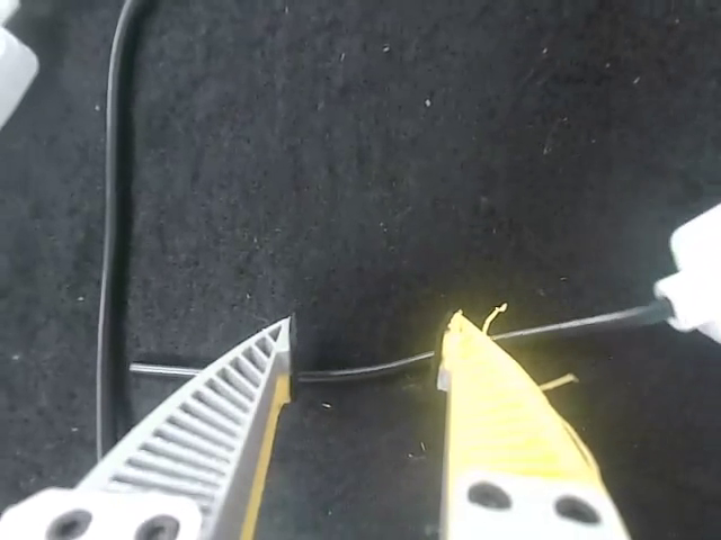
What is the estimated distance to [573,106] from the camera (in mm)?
137

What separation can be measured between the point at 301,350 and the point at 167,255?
0.140 ft

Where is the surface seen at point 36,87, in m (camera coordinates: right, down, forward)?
(-0.078, -0.044, 0.130)

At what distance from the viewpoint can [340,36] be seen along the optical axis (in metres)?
0.134

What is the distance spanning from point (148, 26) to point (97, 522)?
11.5 cm

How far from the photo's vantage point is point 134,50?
13.1cm

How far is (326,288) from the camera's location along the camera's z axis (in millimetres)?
136

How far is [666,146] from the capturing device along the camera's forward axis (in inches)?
5.47

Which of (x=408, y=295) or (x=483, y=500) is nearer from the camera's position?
(x=483, y=500)

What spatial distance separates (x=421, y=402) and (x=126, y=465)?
3.11 inches

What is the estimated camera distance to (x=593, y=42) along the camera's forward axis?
0.137 metres

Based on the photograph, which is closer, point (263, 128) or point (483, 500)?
point (483, 500)

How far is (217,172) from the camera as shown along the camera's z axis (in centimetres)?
13.3

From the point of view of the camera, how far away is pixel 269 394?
0.341 ft

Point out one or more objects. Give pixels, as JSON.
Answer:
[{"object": "cable", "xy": [362, 370]}]

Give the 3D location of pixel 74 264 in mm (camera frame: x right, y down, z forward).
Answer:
(-70, 1, 132)

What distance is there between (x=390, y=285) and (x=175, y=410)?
64 millimetres
